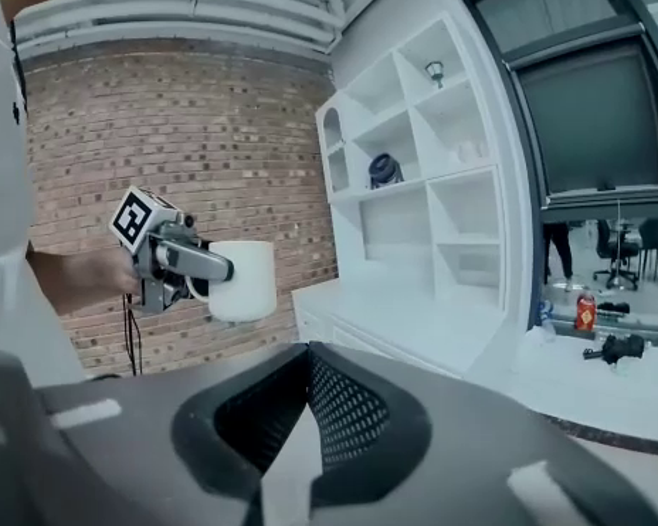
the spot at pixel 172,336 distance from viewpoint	102 cm
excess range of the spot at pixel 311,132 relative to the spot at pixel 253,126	24 cm
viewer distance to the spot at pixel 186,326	106 cm
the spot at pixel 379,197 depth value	136 cm
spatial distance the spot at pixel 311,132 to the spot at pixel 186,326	154 cm
